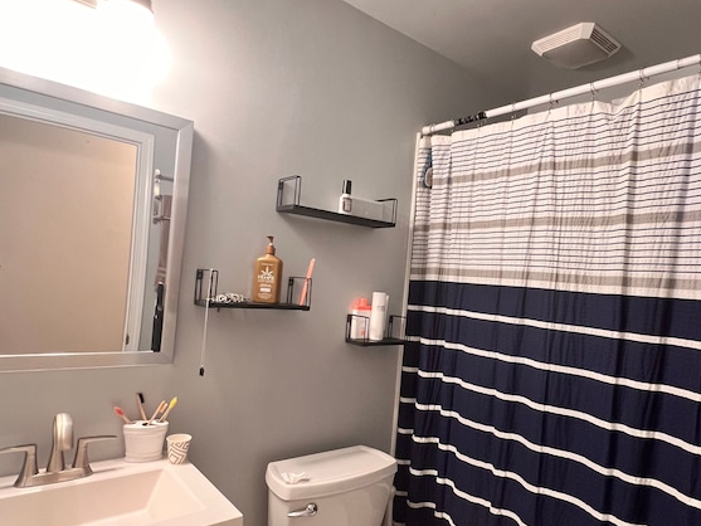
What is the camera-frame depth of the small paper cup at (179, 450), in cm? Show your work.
Edge pixels: (179, 433), (179, 464)
True size parallel to the image plane ~ 9.1 cm
Size in pixels = 464 - 433 = 31 px
Focal length ~ 490 px
Distance = focal length * true size / size in pixels = 490 * 9.1 / 31 = 143.8 cm
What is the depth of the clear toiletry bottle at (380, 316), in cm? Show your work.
Edge pixels: (381, 292), (376, 341)
True size parallel to the image plane ~ 19.4 cm
Size in pixels = sqrt((381 - 376)**2 + (341 - 292)**2) = 49 px
Distance = focal length * true size / size in pixels = 490 * 19.4 / 49 = 194.0 cm
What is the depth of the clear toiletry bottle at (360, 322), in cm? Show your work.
Edge pixels: (361, 297), (358, 341)
True size parallel to the image plane ~ 16.9 cm
Size in pixels = sqrt((361 - 358)**2 + (341 - 297)**2) = 44 px
Distance = focal length * true size / size in pixels = 490 * 16.9 / 44 = 188.2 cm
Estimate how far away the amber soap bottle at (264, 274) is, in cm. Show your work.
Edge pixels: (270, 236), (264, 304)
True size parallel to the image plane ~ 22.4 cm
Size in pixels = sqrt((270 - 264)**2 + (304 - 236)**2) = 68 px
Distance = focal length * true size / size in pixels = 490 * 22.4 / 68 = 161.4 cm
